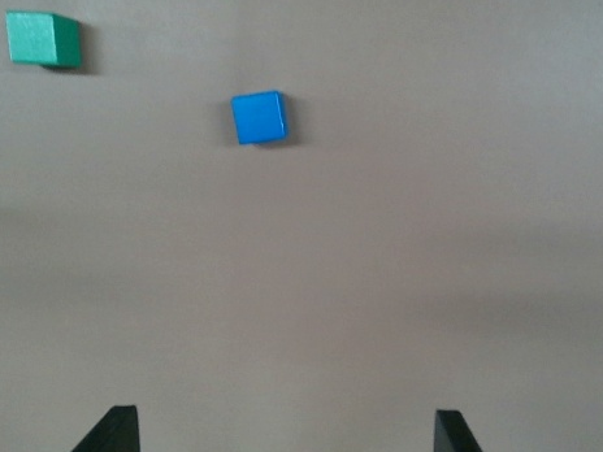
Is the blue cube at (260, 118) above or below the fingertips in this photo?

Above

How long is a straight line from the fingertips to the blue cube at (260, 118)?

About 407mm

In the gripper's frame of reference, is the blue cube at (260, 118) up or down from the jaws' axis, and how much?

Up by 141mm

